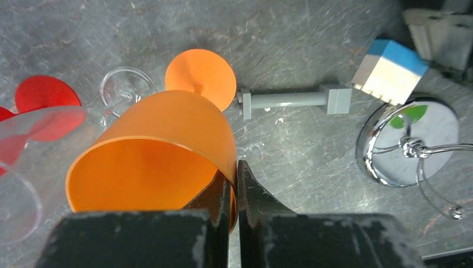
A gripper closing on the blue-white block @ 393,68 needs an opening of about 7 centimeters.
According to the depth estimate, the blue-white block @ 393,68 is 28 centimeters from the camera.
